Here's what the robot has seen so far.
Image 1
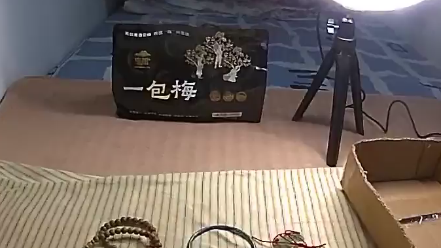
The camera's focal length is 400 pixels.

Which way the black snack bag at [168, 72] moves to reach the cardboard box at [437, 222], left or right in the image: right.
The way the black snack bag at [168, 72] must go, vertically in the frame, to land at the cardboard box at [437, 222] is down.
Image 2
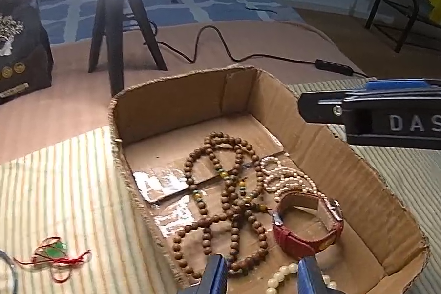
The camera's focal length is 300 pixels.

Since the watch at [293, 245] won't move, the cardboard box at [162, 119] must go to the right in the image to meet it.
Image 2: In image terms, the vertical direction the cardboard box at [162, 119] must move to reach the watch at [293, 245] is down.
